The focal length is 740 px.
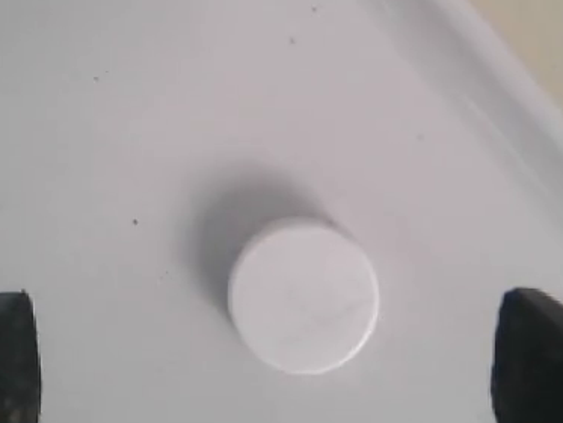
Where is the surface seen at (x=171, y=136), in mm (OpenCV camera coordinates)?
(-31, -21, 206)

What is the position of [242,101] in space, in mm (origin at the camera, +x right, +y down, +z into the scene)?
(-11, -31, 206)

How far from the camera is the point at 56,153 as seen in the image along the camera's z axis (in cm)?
20.5

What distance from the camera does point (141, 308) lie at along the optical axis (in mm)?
211

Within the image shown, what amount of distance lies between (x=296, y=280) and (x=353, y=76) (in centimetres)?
5.9

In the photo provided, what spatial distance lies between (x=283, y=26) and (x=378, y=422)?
113 mm

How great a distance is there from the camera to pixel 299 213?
0.210 m

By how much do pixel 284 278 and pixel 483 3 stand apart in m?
0.095

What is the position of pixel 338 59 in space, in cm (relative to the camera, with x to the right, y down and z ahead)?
(1.6, -4.2, 20.6)

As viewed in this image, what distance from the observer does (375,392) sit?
21.5 cm

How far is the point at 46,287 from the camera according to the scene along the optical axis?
20.9 cm

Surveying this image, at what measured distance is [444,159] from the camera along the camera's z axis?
0.209 m

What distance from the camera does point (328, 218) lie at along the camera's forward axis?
0.210 metres

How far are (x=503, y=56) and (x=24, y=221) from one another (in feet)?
0.464

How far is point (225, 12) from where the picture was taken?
20.4cm

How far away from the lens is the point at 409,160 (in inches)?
8.23

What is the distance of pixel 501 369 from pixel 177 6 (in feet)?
0.433

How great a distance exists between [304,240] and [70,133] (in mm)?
72
